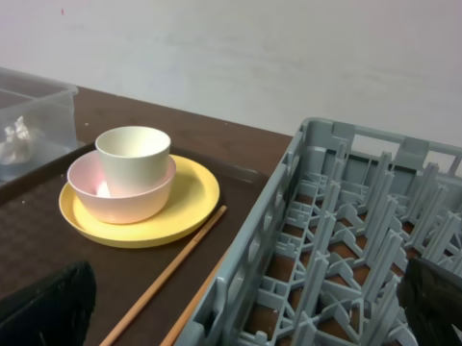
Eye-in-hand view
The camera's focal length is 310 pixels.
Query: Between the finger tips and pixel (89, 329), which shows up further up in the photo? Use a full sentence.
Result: The finger tips are further up in the photo.
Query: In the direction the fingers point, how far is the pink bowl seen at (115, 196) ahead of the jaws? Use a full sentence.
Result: The forward offset of the pink bowl seen at (115, 196) from the gripper's fingertips along the tool axis is 8.8 inches.
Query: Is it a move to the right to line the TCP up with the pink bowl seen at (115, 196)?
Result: No
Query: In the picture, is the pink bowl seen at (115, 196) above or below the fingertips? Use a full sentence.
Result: In the picture, the pink bowl seen at (115, 196) is above the fingertips.
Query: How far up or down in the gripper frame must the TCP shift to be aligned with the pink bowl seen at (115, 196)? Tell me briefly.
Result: You'd move 3.7 inches down.
